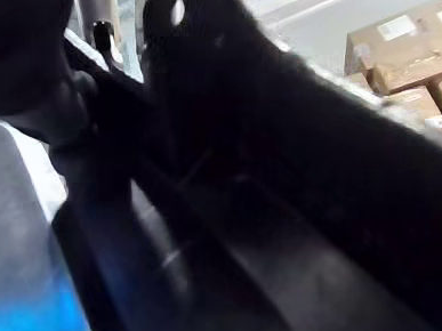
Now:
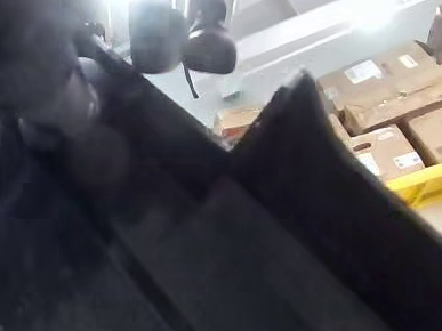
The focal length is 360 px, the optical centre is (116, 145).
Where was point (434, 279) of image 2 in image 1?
on the gripper
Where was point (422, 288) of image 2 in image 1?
on the gripper
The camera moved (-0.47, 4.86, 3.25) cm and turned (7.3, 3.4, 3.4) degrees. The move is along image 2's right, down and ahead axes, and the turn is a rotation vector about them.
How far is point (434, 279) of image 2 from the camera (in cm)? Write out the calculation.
Same point in image 1: it moves with the camera, so can't triangulate
Depth ≈ 9.5 cm
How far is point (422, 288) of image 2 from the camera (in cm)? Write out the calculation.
Same point in image 1: it moves with the camera, so can't triangulate
Depth ≈ 9.9 cm
